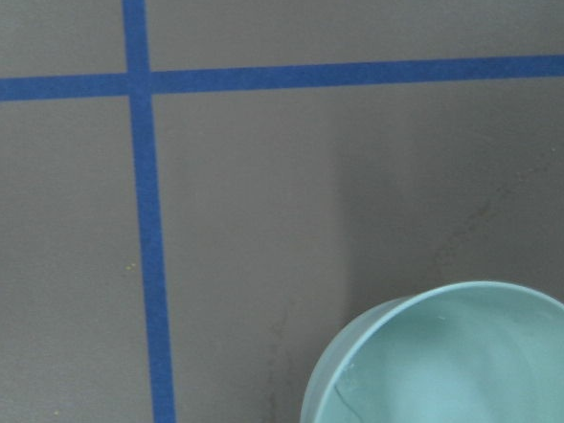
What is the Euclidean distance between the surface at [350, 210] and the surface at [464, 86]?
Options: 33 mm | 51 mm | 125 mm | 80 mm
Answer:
80 mm
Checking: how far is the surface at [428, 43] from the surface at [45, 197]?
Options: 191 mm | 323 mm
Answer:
191 mm
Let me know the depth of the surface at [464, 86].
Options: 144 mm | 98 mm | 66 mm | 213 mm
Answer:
213 mm
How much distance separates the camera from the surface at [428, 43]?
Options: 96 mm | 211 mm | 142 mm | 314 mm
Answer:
211 mm
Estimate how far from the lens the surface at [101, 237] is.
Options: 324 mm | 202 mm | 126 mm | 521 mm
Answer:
202 mm
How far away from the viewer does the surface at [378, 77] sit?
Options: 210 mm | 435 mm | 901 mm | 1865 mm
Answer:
210 mm
